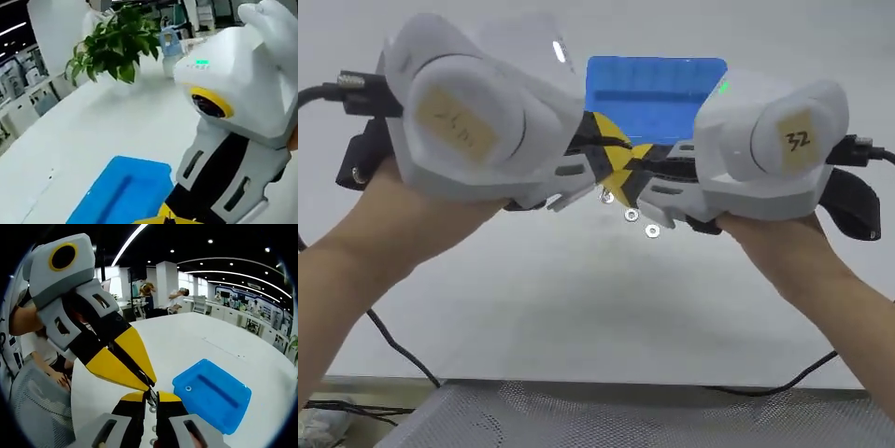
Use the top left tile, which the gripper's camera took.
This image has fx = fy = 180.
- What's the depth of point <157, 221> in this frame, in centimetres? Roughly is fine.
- 9 cm
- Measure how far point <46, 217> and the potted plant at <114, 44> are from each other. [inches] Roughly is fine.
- 21 in
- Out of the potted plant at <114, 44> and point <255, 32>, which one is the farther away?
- the potted plant at <114, 44>
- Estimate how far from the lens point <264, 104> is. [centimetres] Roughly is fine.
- 8 cm
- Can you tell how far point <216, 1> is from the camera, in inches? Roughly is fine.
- 175 in
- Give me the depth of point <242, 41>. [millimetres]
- 82 mm
